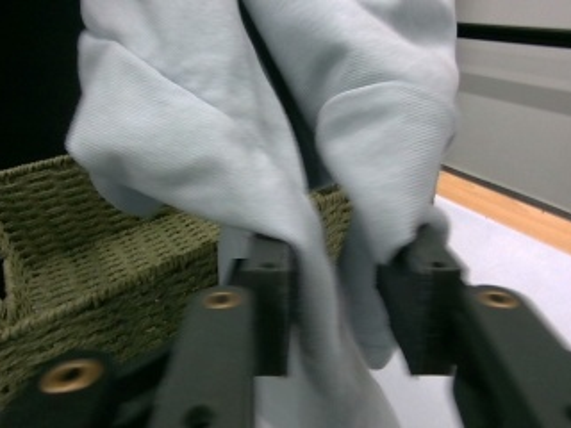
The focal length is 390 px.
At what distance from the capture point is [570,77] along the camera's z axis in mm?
1233

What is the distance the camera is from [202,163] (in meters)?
0.095

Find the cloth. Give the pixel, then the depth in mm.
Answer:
(268, 161), 100 mm

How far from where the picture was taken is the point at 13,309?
30.2 centimetres

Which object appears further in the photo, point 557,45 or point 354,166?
point 557,45

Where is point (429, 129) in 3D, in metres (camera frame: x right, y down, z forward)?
(0.036, -0.021, 0.096)

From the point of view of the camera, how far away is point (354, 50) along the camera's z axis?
10.6cm

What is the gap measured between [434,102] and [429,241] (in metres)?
0.036

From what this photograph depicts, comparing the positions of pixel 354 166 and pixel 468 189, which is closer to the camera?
pixel 354 166

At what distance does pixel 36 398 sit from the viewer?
5.6 centimetres

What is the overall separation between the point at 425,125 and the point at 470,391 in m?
0.061

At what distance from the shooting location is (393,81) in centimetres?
9.7

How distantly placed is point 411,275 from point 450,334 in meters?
0.014

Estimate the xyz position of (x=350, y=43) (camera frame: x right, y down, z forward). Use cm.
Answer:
(1.8, -4.8, 10.7)

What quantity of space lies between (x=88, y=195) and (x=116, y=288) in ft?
0.833

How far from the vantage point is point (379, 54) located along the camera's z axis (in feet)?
0.335

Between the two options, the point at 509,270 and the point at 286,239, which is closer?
the point at 286,239

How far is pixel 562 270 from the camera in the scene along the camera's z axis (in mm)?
371
